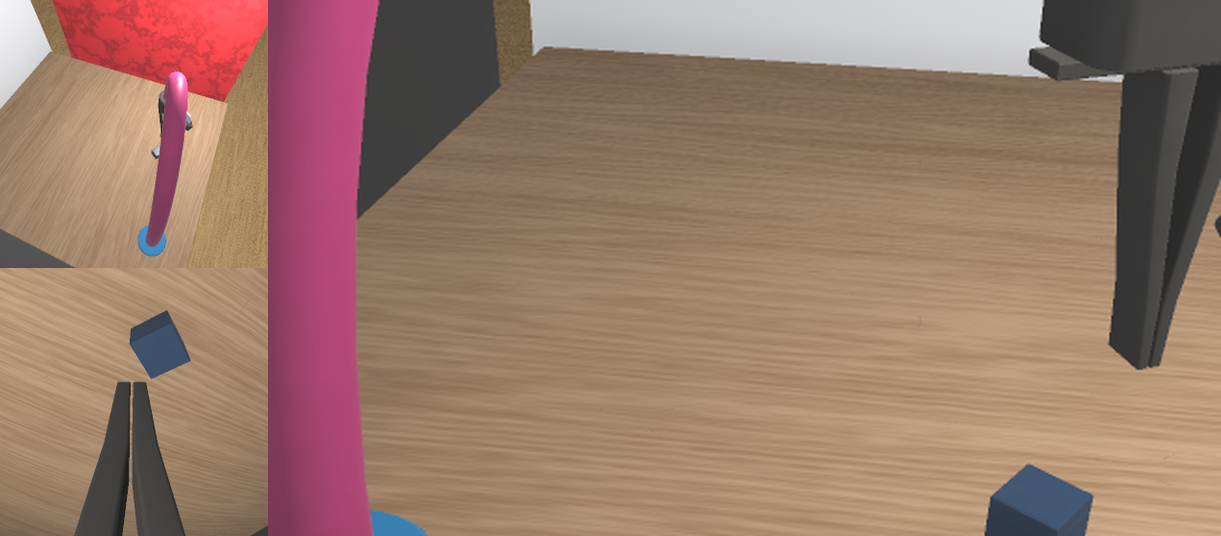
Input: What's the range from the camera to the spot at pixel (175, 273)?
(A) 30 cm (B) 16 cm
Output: B
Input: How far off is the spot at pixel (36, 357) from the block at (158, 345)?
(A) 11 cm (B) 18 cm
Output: A
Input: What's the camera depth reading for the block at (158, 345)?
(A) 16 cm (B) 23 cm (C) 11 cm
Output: A
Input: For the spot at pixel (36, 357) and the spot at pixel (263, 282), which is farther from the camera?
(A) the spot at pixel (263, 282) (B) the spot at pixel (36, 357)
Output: B
